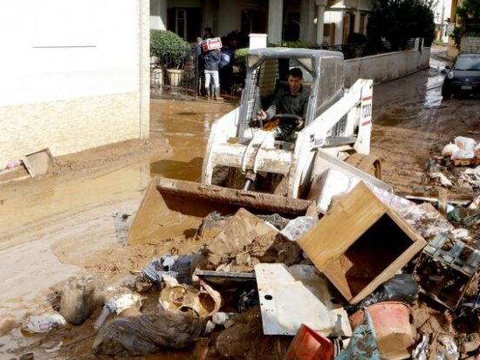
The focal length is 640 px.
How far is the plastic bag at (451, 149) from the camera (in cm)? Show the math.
Edge pixels: (442, 155), (454, 143)
Physical span ≈ 33.8 cm
Apparent span = sqrt((454 - 442)^2 + (155 - 143)^2) = 17 px
Distance = focal length * physical span / apparent span = 640 * 33.8 / 17 = 1272.5 cm
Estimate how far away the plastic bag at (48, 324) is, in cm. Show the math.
Edge pixels: (25, 327), (65, 319)
Physical span ≈ 38.8 cm
Apparent span = sqrt((65 - 25)^2 + (327 - 319)^2) = 41 px
Distance = focal length * physical span / apparent span = 640 * 38.8 / 41 = 605.7 cm
